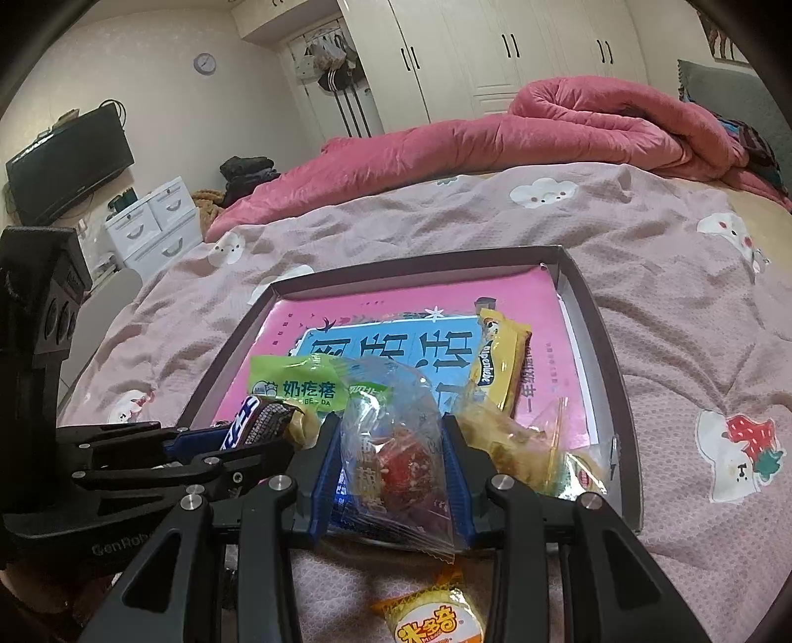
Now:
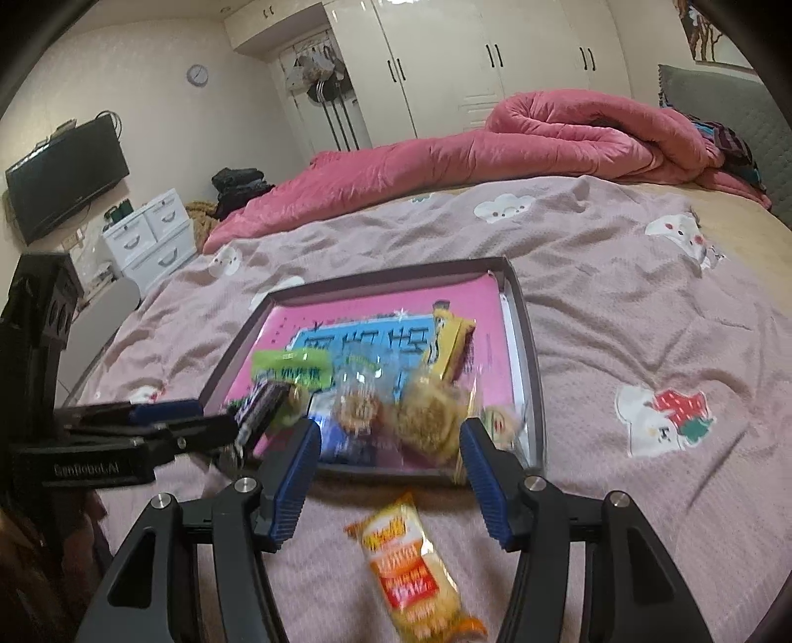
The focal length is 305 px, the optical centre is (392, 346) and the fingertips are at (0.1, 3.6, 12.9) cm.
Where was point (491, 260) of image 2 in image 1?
[544, 249]
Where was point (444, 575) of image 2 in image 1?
out of view
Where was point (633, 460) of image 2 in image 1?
[719, 508]
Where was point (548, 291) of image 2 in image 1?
[611, 290]
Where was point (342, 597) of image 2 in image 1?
out of view
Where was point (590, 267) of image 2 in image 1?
[654, 265]
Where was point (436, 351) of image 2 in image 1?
[491, 369]
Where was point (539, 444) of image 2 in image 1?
[633, 500]
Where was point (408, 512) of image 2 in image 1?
[459, 598]
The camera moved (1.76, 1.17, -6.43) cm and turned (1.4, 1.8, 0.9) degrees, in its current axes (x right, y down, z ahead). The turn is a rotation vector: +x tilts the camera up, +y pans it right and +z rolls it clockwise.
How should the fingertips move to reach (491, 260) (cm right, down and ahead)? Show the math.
Match in image 1: (544, 249)
Lens distortion: too large to triangulate
Depth ≈ 30.0 cm
Right of the camera ≈ 10.4 cm
Down from the camera ≈ -9.0 cm
Offset = (right, down, depth) − fingertips = (10.4, -9.0, 30.0) − (0.1, 3.6, 12.9) = (10.3, -12.6, 17.1) cm
Between the fingers? no
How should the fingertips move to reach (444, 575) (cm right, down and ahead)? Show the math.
Match in image 1: out of view, so can't triangulate
Depth ≈ 11.6 cm
Right of the camera ≈ 2.5 cm
Down from the camera ≈ 11.2 cm
Offset = (right, down, depth) − fingertips = (2.5, 11.2, 11.6) − (0.1, 3.6, 12.9) = (2.4, 7.6, -1.3) cm
Between the fingers? no
